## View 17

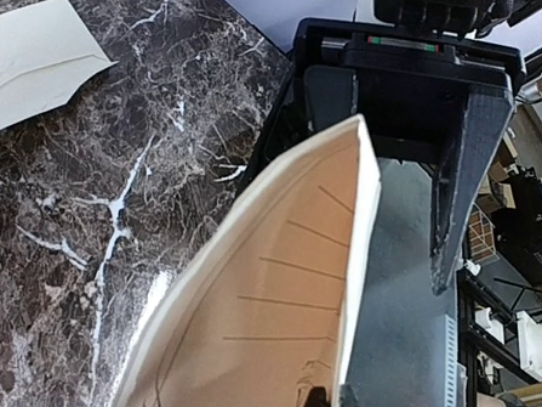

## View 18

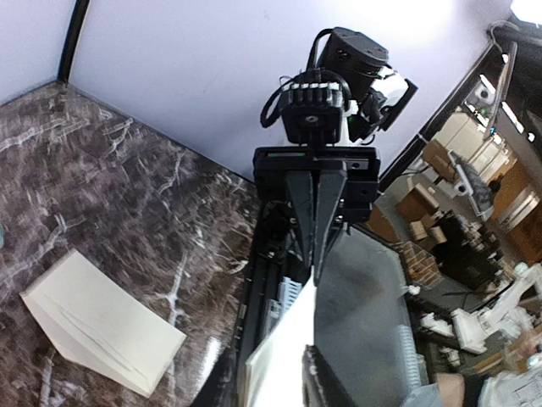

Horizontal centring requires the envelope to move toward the right.
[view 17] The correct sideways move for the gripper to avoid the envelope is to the right.
